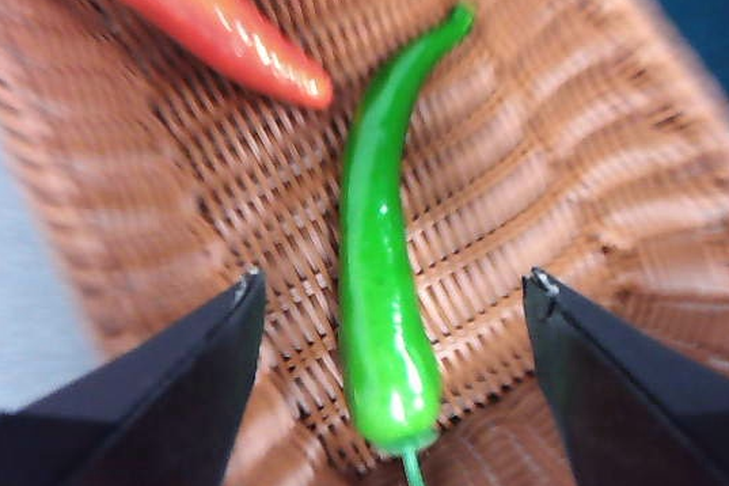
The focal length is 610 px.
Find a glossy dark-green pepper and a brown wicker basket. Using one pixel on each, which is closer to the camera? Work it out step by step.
Glossy dark-green pepper: at (391, 365), depth ≈ 19.7 cm
Brown wicker basket: at (574, 151), depth ≈ 23.6 cm
Compare the depths: 19.7 < 23.6
Closer: glossy dark-green pepper
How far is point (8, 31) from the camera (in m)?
0.20
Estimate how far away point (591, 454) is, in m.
0.10
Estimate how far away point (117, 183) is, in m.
0.21
